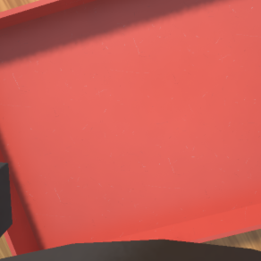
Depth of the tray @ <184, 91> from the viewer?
209 millimetres
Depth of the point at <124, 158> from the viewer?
233 millimetres
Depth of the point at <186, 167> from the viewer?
227 millimetres
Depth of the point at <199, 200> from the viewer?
234 millimetres
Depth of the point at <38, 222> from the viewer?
263 millimetres
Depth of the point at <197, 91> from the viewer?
207 millimetres
